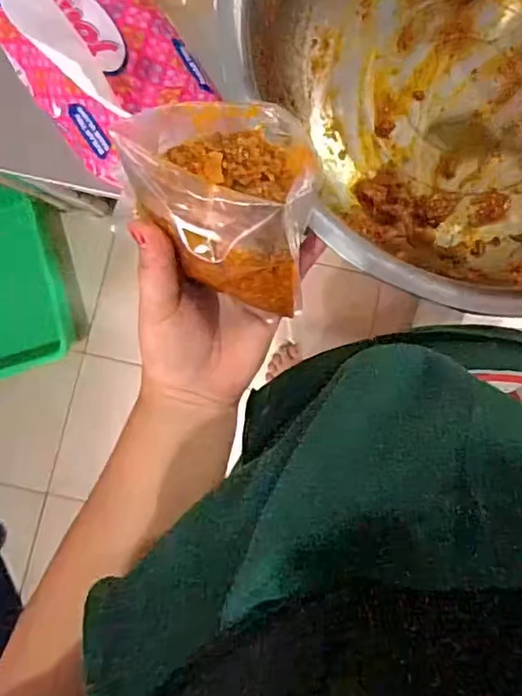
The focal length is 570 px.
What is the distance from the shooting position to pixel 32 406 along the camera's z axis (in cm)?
138.2

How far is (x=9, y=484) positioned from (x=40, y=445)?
0.10m

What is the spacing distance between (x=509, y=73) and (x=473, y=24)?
0.05m

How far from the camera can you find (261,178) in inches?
10.99

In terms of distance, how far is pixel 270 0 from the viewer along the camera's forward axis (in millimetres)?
393

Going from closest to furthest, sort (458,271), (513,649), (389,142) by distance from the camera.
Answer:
1. (513,649)
2. (458,271)
3. (389,142)

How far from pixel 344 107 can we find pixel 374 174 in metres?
0.06

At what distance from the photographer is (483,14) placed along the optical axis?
446 mm

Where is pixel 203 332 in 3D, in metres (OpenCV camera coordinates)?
(-0.032, -0.011, 0.344)

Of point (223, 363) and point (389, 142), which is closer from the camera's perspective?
point (223, 363)

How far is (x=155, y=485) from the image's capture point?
1.148 ft

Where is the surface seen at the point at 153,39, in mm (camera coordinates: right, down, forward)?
(-78, -224, 398)

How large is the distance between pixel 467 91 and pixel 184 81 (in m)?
0.24

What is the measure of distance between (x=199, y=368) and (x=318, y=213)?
120mm

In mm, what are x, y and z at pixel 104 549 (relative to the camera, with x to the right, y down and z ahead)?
(-82, 106, 345)

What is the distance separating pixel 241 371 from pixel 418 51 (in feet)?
1.06

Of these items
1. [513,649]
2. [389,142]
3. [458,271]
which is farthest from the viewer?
[389,142]

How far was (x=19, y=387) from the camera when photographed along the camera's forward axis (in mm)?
1364

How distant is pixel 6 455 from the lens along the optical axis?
4.502ft

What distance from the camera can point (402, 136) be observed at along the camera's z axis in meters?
0.46

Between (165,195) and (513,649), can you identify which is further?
(165,195)

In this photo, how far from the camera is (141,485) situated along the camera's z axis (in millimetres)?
349

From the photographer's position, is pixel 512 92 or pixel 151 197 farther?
pixel 512 92
